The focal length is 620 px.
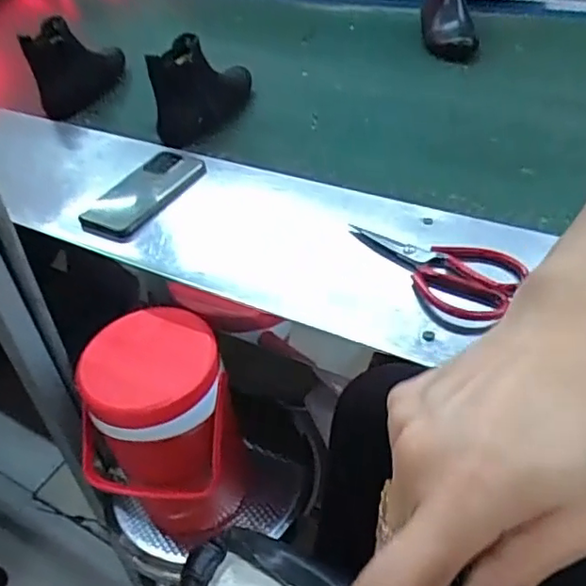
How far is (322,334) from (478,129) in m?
0.559

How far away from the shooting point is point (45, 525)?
1.322 m

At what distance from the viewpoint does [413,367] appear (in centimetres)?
55.0

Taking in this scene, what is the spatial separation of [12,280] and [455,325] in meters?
0.440

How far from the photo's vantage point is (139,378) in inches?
24.65

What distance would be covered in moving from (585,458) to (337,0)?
1.373 metres

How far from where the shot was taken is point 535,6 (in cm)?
121.0

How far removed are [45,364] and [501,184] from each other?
0.752 metres

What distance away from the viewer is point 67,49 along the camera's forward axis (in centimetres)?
105.4

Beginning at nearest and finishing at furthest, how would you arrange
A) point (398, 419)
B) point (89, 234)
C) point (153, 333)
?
point (398, 419) → point (153, 333) → point (89, 234)

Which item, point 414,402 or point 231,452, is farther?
point 231,452

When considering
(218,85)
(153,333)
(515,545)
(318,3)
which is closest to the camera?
(515,545)

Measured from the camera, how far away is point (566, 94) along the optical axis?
1.026 metres

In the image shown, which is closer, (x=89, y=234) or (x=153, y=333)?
(x=153, y=333)

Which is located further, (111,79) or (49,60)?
(111,79)

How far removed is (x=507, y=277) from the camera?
0.610 m

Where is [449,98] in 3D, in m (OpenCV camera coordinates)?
(0.257, -0.318, 1.014)

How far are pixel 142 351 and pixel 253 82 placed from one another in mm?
626

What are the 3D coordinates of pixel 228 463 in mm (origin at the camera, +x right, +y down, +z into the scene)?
(-82, 217, 785)

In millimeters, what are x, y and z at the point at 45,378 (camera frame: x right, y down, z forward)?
(-274, 94, 686)

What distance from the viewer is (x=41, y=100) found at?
1.048 meters

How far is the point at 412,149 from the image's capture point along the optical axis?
0.997m

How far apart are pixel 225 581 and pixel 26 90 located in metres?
0.967
